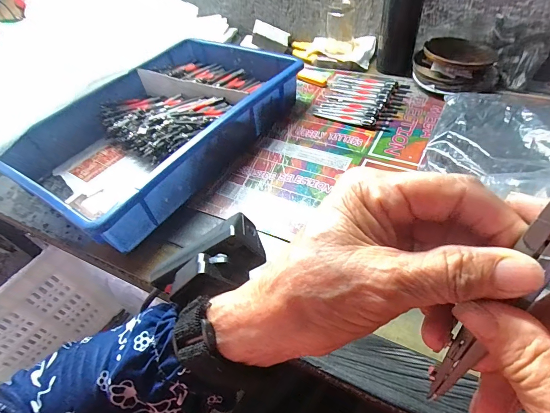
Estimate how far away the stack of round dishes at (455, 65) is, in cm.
54.6
